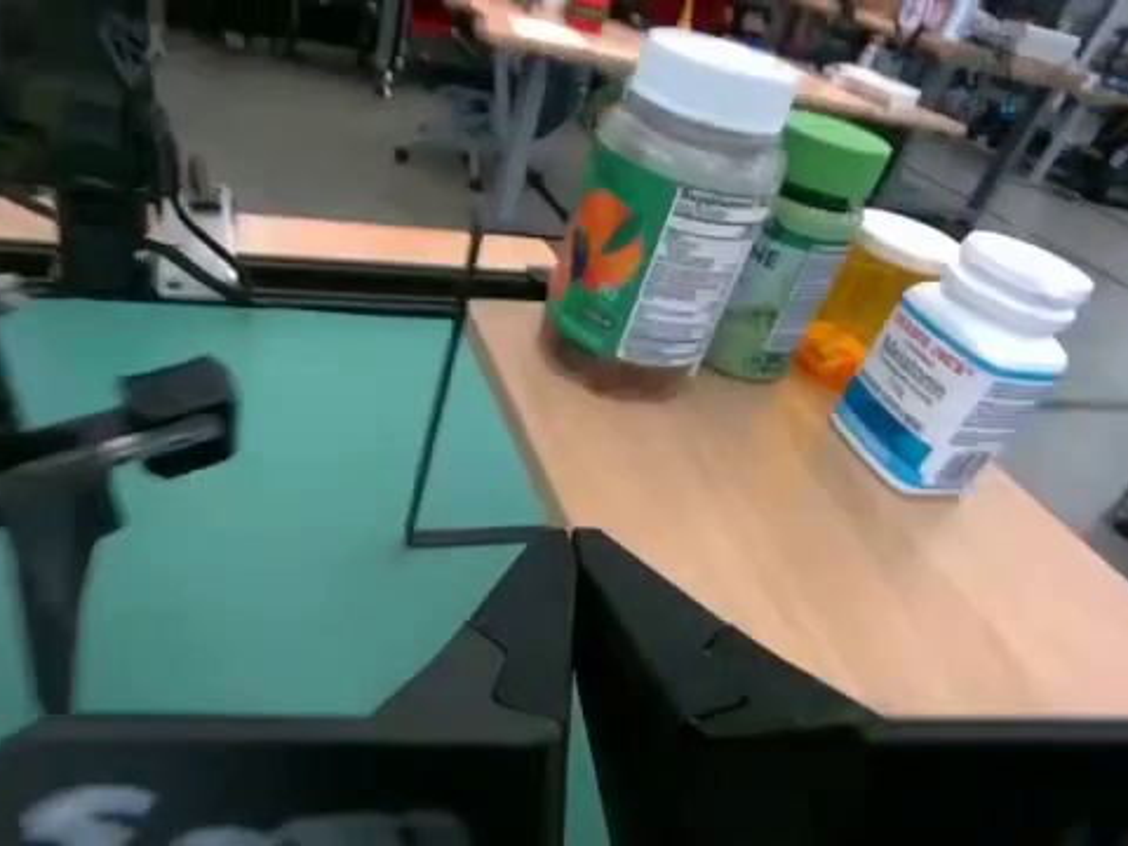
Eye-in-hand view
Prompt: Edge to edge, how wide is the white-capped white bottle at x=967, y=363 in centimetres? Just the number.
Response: 5.4

